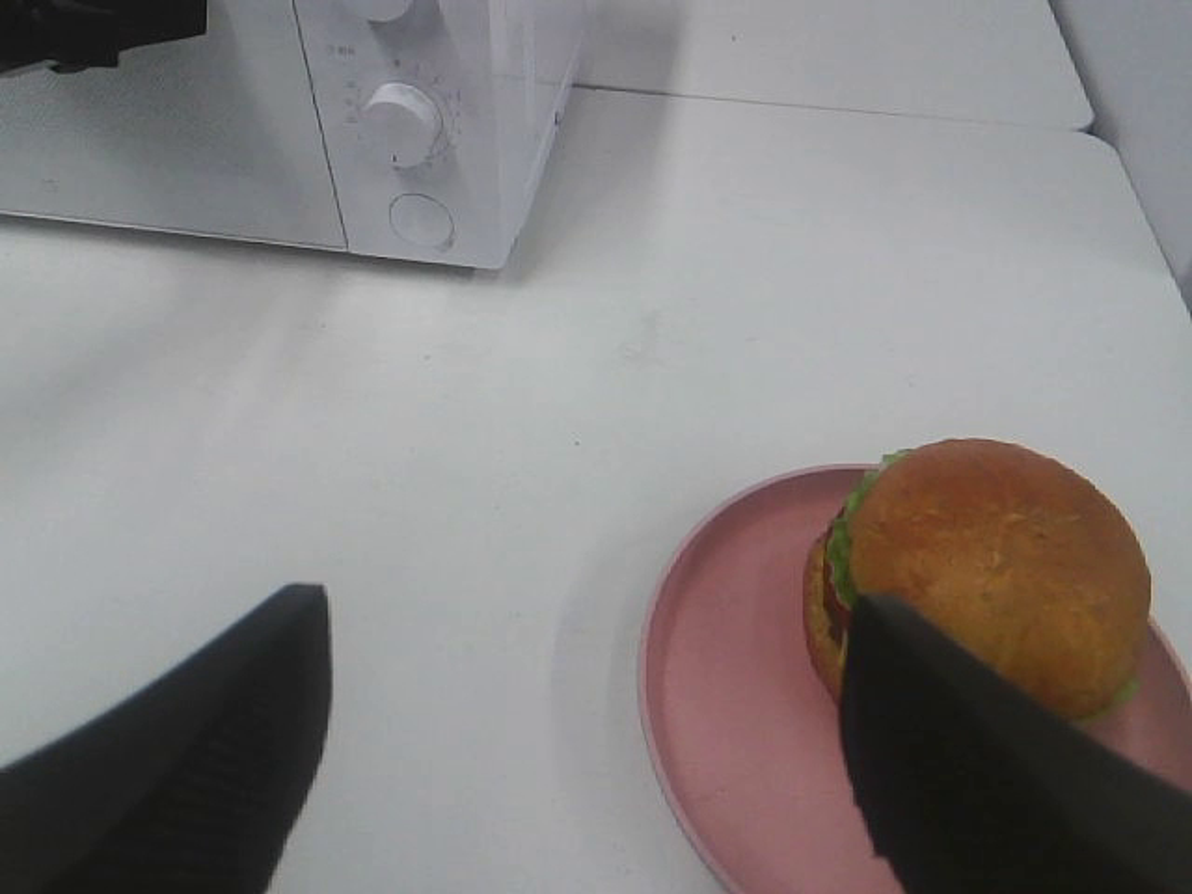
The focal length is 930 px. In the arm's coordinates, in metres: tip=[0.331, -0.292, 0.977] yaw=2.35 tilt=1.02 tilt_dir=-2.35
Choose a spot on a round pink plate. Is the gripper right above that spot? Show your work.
Round pink plate: pixel (736, 691)
Where the gripper would land: below the image
Gap right in the image: about 0.057 m
Gap up in the image: about 0.088 m
Image right, in the arm's axes = (cos(yaw), sin(yaw)) = (cos(2.35), sin(2.35)) = (-0.703, 0.711)
Image up, in the arm's axes = (-sin(yaw), cos(yaw)) = (-0.711, -0.703)
Move = gap right * image right + gap up * image up = 0.057 * (-0.703, 0.711) + 0.088 * (-0.711, -0.703) = (-0.103, -0.021) m
Goal = tip + move = (0.331, -0.292) + (-0.103, -0.021) = (0.228, -0.313) m
Length of the move = sqrt((-0.103)^2 + (-0.021)^2) = 0.105 m
Lined up (within 0.02 m)? 0.105 >= 0.02, so no
